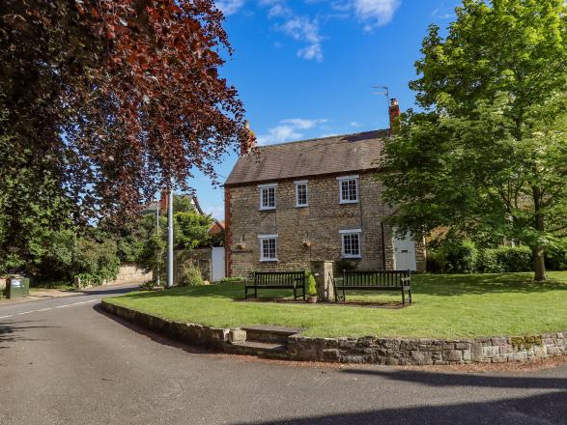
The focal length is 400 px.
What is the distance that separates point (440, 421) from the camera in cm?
431

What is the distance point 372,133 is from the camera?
85.9 ft

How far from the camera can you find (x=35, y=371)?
7135 mm

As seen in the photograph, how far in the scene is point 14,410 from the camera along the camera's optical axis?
205 inches

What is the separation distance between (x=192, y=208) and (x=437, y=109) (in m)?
40.8

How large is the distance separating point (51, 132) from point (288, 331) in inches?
208

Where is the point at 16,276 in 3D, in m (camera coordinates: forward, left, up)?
(25.52, 17.31, -4.18)

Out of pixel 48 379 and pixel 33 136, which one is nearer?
pixel 33 136

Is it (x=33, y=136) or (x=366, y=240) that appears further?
(x=366, y=240)

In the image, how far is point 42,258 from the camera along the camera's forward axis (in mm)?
28864

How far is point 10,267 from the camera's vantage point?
25.4 meters

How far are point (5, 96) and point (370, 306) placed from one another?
8.89 metres

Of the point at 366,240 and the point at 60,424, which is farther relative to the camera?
the point at 366,240

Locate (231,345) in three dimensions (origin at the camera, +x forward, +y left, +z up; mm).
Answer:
(7773, 1025, -2609)

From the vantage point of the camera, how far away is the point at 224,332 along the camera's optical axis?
26.0 feet

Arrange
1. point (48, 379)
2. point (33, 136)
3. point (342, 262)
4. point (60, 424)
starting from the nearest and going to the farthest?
point (60, 424) < point (33, 136) < point (48, 379) < point (342, 262)

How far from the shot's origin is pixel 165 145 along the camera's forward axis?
24.7ft

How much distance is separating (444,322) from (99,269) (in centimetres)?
3030

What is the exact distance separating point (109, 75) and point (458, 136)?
12711 mm

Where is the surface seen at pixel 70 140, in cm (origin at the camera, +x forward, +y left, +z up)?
(748, 400, 135)

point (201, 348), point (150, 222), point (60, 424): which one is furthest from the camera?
point (150, 222)

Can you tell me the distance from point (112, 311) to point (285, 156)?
15.7 m

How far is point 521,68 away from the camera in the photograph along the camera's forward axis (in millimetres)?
14521
